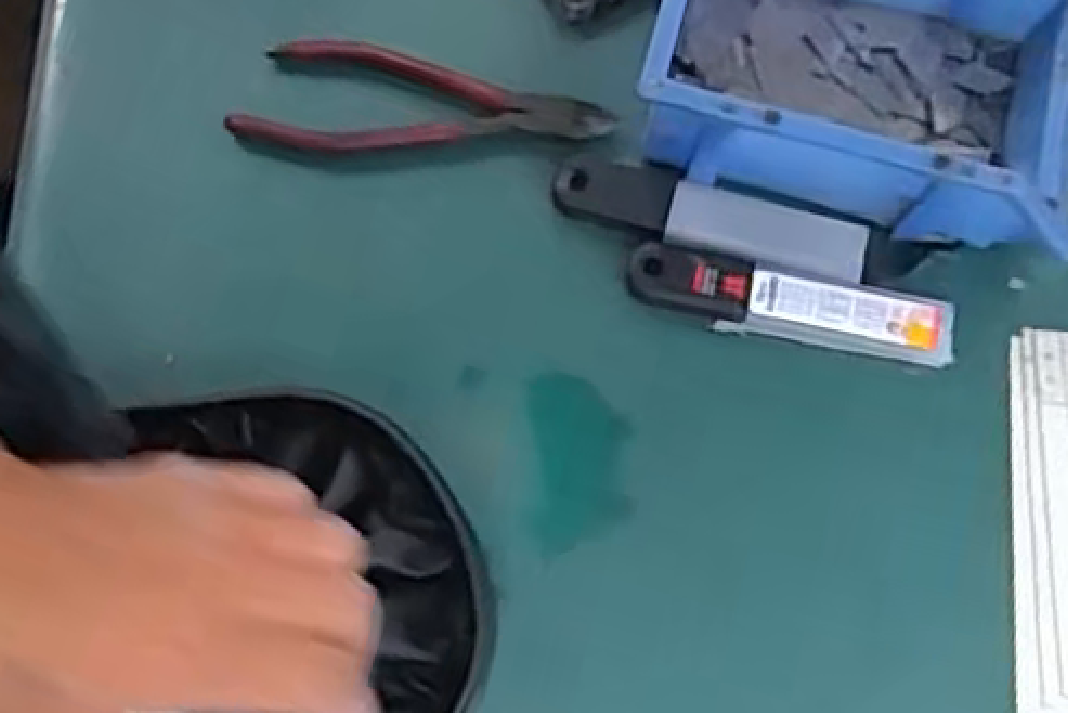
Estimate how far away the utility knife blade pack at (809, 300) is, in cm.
48.6
